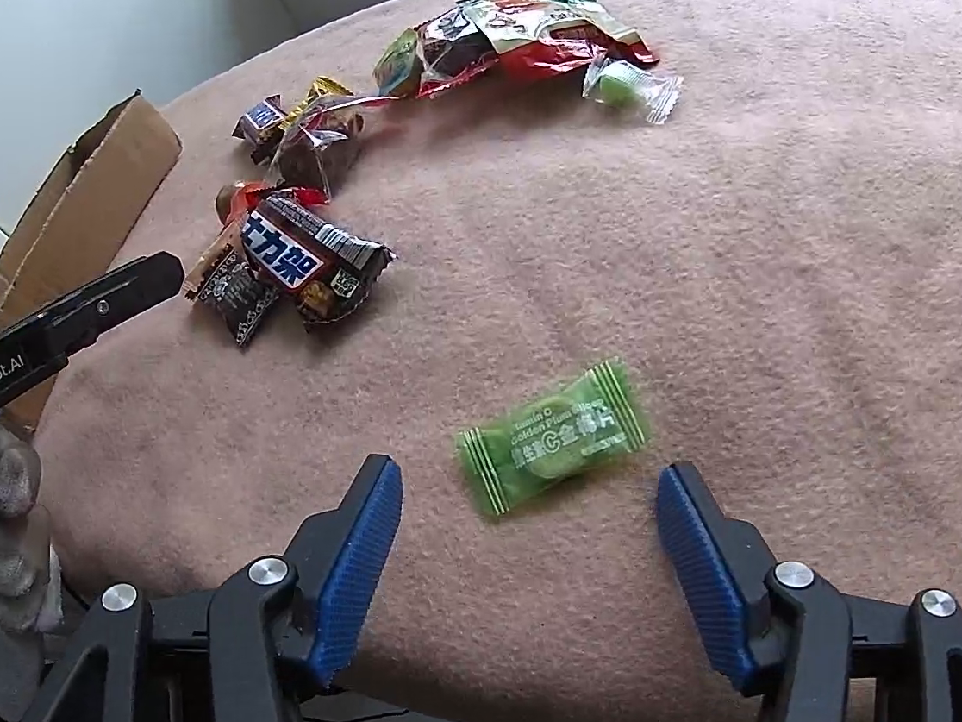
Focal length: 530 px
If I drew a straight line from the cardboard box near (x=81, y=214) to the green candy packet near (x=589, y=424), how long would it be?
34.9cm
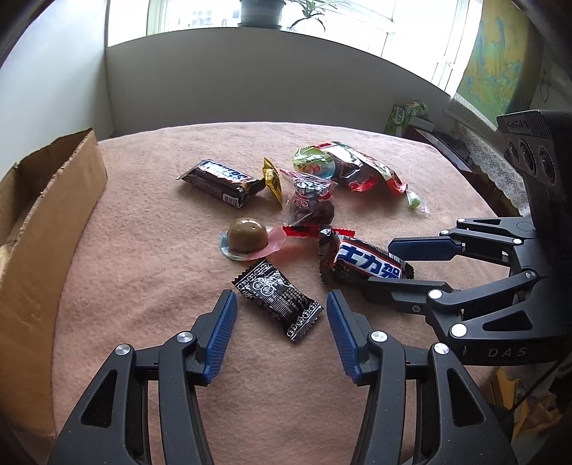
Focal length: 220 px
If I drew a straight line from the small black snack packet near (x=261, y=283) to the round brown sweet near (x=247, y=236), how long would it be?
3.3cm
